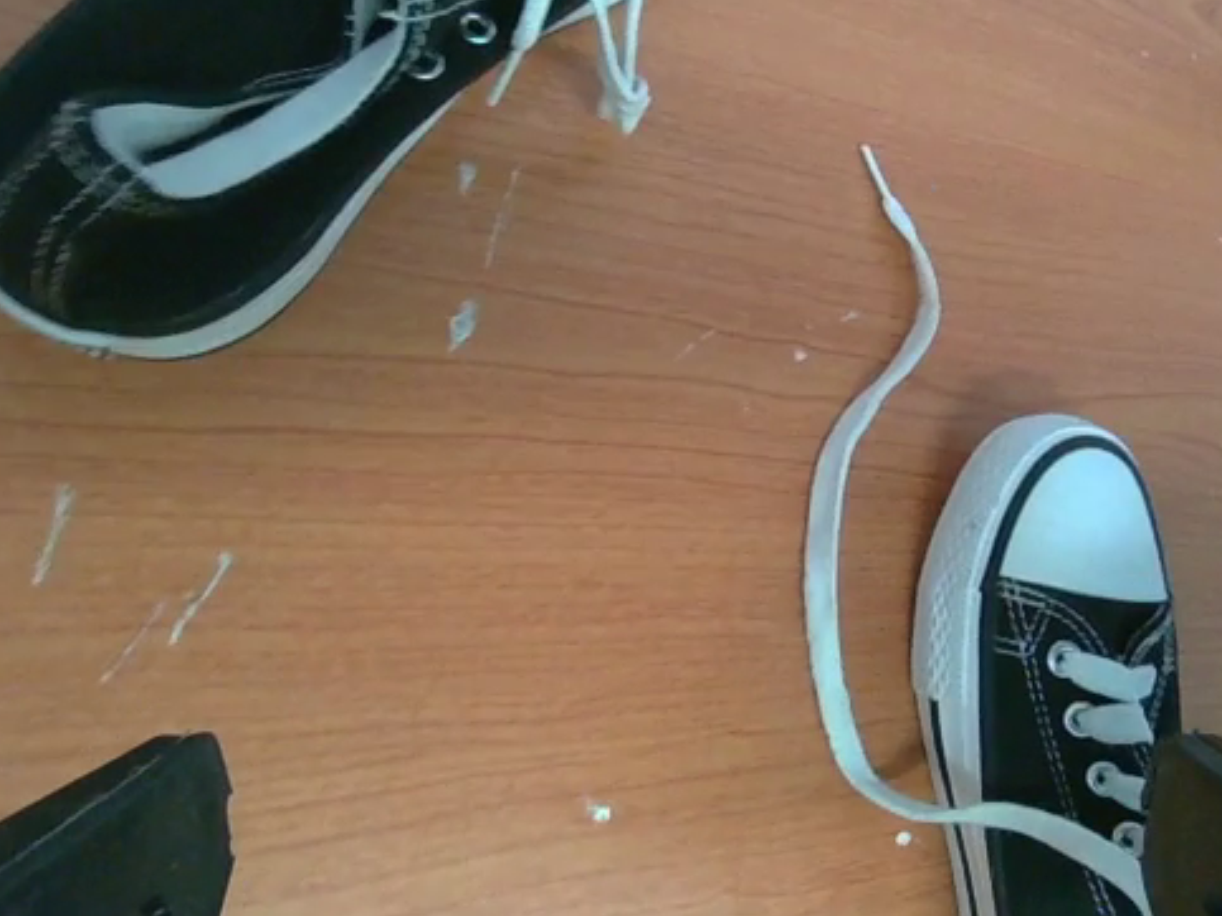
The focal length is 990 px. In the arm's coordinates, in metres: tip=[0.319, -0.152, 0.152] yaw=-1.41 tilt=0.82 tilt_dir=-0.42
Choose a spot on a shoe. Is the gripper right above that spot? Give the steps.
Shoe: at (168, 163)
Where the gripper would land: (357, 726)
Gap right in the image ≈ -0.050 m
Gap up in the image ≈ 0.089 m
Image right, in the arm's axes = (cos(yaw), sin(yaw)) = (cos(-1.41), sin(-1.41)) = (0.160, -0.987)
Image up, in the arm's axes = (-sin(yaw), cos(yaw)) = (0.987, 0.160)
Move = gap right × image right + gap up × image up = -0.050 × (0.160, -0.987) + 0.089 × (0.987, 0.160) = (0.080, 0.064) m
Goal = tip + move = (0.319, -0.152) + (0.080, 0.064) = (0.399, -0.088) m
Distance to move = √(0.080² + 0.064²) = 0.102 m
Lined up (within 0.02 m)? 0.102 ≥ 0.02, so no
